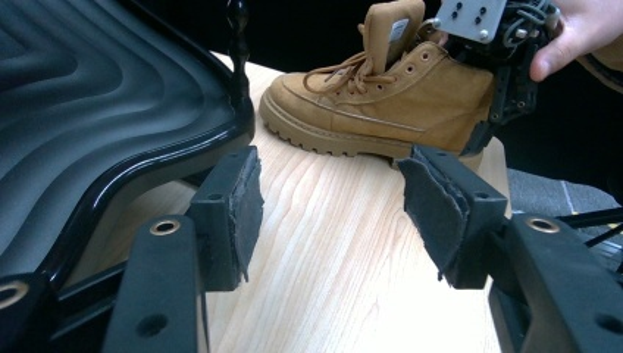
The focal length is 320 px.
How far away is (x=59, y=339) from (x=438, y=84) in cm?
32.9

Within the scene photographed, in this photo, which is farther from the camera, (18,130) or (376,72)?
(376,72)

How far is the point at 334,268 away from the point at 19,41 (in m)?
0.278

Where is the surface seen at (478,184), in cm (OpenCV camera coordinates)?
(4.5, 0.2, 8.5)

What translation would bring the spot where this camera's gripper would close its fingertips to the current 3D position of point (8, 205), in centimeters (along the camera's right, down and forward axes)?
(-15.7, 1.9, 5.2)

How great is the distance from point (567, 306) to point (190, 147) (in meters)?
0.207

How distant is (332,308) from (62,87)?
24.7 cm

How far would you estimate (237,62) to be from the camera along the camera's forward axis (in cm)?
24.7

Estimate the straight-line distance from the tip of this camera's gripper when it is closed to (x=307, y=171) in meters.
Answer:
0.263

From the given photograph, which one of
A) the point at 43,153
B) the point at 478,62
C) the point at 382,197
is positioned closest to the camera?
the point at 43,153

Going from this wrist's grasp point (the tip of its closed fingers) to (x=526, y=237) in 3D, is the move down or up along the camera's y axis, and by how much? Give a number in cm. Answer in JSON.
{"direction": "down", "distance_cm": 1.8}

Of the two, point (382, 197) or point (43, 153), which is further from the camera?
point (382, 197)

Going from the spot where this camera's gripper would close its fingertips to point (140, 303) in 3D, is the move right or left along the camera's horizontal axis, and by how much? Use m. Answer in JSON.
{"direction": "left", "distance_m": 0.034}

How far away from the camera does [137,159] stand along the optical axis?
0.195 metres

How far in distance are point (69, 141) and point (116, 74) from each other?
0.064 m

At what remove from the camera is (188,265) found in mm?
63

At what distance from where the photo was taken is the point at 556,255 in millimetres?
62

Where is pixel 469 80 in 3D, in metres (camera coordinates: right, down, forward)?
(0.149, -0.091, 0.299)

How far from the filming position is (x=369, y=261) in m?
0.294

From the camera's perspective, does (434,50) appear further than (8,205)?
Yes

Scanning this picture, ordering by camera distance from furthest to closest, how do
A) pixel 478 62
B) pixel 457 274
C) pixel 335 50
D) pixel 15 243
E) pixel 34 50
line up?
pixel 335 50 > pixel 478 62 > pixel 34 50 > pixel 15 243 > pixel 457 274

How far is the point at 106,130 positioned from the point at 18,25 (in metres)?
0.090

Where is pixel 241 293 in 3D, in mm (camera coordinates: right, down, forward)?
(-56, 94, 256)

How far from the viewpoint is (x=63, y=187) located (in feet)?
0.571

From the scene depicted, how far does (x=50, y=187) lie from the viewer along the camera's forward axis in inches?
6.78

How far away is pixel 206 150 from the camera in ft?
0.717

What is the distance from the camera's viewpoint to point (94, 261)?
0.163 meters
